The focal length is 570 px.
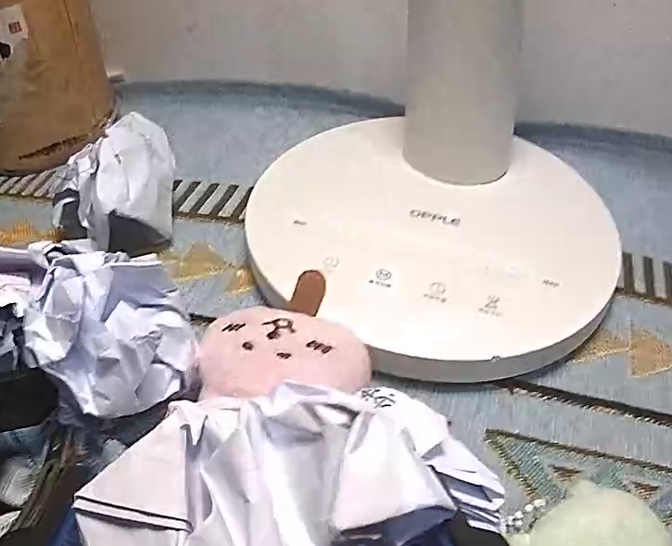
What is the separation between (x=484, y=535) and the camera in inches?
3.61

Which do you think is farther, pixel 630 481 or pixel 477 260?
pixel 477 260

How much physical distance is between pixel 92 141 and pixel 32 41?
7.6cm

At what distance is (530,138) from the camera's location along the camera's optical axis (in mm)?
298

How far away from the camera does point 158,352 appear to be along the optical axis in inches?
6.01

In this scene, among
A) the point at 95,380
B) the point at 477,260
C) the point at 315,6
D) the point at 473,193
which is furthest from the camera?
the point at 315,6

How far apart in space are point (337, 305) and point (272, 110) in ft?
0.570

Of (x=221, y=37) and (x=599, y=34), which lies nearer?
(x=599, y=34)

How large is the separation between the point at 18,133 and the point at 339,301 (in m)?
0.221

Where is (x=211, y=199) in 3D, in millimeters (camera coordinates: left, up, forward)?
(60, 36, 272)

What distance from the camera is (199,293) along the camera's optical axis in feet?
0.738

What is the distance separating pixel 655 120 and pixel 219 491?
0.297 meters

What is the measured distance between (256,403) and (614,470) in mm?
132

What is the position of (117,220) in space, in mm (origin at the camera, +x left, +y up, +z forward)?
(86, 22, 215)

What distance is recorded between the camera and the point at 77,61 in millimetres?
285

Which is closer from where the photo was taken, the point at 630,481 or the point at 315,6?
the point at 630,481

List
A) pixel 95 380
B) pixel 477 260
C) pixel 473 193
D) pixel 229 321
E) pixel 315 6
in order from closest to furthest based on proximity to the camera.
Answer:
pixel 95 380 → pixel 229 321 → pixel 477 260 → pixel 473 193 → pixel 315 6

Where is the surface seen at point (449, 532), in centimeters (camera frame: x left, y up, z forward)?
(-2.1, -4.5, 9.2)

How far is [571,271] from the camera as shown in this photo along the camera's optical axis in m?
0.207

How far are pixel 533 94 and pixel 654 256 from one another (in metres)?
0.108

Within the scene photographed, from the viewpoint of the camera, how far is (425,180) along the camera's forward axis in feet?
0.822

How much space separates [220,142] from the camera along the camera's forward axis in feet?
1.018

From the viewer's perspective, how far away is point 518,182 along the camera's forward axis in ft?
0.816
